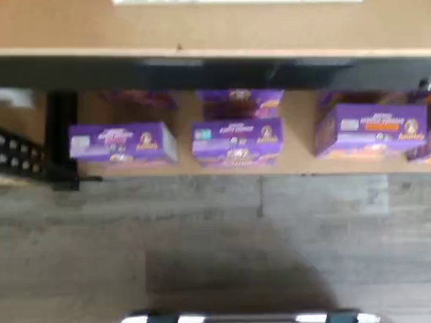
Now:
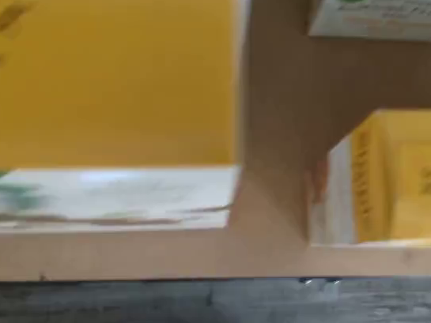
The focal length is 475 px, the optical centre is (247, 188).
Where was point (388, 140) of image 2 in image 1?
out of view
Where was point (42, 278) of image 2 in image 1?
[179, 49]
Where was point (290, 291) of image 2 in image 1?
[340, 203]
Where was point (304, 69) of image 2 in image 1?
out of view
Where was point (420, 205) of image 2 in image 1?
out of view
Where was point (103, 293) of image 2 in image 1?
[156, 203]
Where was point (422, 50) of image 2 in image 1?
out of view
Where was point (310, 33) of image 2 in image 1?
out of view
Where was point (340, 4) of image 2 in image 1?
out of view
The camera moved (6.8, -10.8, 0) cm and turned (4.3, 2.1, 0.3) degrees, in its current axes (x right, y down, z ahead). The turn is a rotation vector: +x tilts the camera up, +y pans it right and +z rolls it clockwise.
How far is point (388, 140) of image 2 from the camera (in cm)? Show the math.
Same point in image 1: out of view, so can't triangulate
Depth ≈ 15.9 cm
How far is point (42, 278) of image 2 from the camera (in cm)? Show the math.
Same point in image 1: (179, 49)
Lens distortion: small
With the camera's turn undone = (179, 49) rotated by (-4.3, -2.1, -0.3) degrees = (162, 87)
Disparity in y = 87 - 278 = -191 px
Pixels from centre = 87 - 188 = -101 px
Depth = (focal length * move down - pixels from centre * move ahead) / disparity = (475 * (-10.8) - (-101) * 0) / (-191) = (-5130 - 0) / (-191) = -5130 / (-191) = 26.9 cm
